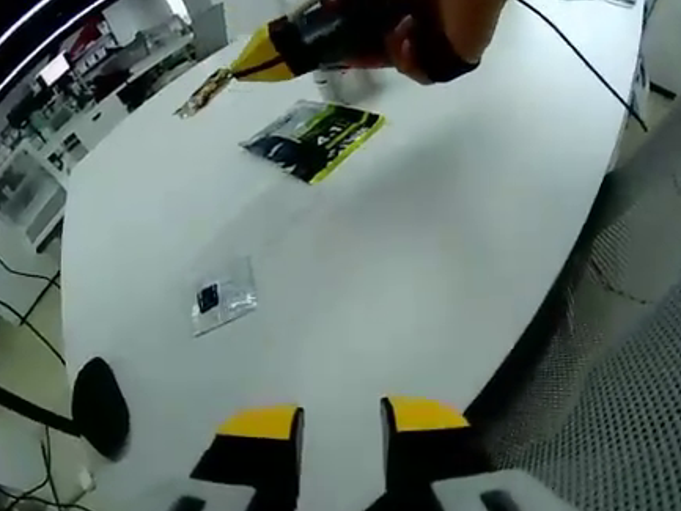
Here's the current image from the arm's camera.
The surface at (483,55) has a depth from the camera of forty centimetres.
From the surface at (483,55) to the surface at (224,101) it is forty-seven centimetres.
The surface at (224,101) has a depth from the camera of fifty-six centimetres.
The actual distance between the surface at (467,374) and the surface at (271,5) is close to three hundred eighteen centimetres.
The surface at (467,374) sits eighteen centimetres from the camera.
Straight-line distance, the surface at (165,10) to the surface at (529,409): six hundred fifty-three centimetres.
